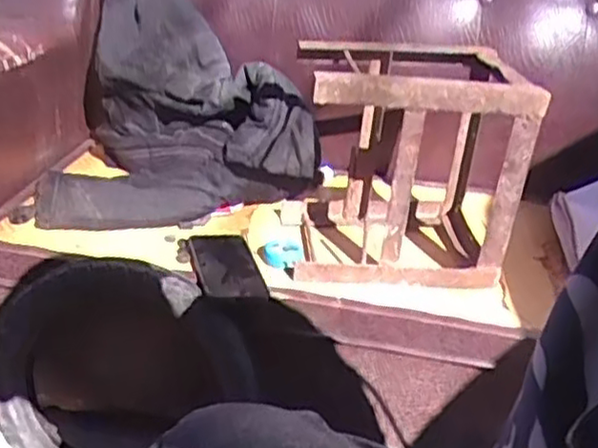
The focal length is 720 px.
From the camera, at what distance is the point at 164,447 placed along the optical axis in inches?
18.19

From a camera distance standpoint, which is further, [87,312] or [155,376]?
[155,376]

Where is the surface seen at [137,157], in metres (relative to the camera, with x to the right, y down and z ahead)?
(-0.255, -0.105, 1.122)

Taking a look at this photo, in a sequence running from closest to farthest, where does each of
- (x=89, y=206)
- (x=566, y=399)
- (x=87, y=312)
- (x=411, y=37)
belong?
(x=566, y=399) < (x=87, y=312) < (x=89, y=206) < (x=411, y=37)

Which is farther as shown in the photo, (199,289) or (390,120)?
(390,120)

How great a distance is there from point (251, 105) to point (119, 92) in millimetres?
210

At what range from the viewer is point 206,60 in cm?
103.7

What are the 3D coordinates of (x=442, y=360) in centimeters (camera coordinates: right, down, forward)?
(17.8, 17.0, 89.9)

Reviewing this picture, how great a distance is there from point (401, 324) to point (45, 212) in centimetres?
50.5

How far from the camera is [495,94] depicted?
82.3 cm

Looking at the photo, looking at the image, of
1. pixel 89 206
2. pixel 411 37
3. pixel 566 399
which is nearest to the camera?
pixel 566 399

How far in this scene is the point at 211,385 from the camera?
2.959ft

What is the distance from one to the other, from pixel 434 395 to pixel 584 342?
1.965 feet

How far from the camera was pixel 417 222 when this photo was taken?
1081mm

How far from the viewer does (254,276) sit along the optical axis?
1237 millimetres

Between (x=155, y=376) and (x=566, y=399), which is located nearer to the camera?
(x=566, y=399)

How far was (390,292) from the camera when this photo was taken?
0.94 meters

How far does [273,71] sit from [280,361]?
43.4 cm

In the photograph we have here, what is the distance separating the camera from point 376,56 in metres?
0.95

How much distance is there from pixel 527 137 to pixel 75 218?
60.2 centimetres

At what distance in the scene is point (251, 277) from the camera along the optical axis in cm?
123.3

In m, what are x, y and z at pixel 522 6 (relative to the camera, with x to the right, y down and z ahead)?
(0.342, -0.334, 1.112)

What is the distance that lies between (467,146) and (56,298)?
608mm
